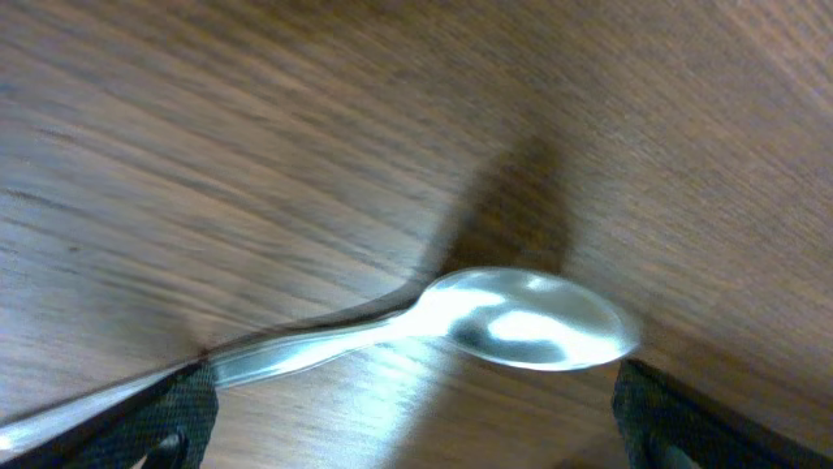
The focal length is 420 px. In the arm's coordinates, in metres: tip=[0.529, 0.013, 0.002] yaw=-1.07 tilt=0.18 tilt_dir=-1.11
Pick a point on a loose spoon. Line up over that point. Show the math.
Loose spoon: at (522, 319)
Going straight down, the gripper lands at: (405, 350)
Offset right in the image ≈ 0.027 m
Offset up in the image ≈ 0.012 m
Image right, in the arm's axes = (cos(yaw), sin(yaw)) = (cos(-1.07), sin(-1.07)) = (0.480, -0.877)
Image up, in the arm's axes = (-sin(yaw), cos(yaw)) = (0.877, 0.480)
Move = offset right * image right + offset up * image up = 0.027 * (0.480, -0.877) + 0.012 * (0.877, 0.480) = (0.023, -0.018) m
New position = tip + move = (0.529, 0.013) + (0.023, -0.018) = (0.552, -0.005) m
Length of the move = sqrt(0.023^2 + (-0.018)^2) = 0.029 m
Lined up already (within 0.02 m)? 0.029 >= 0.02, so no
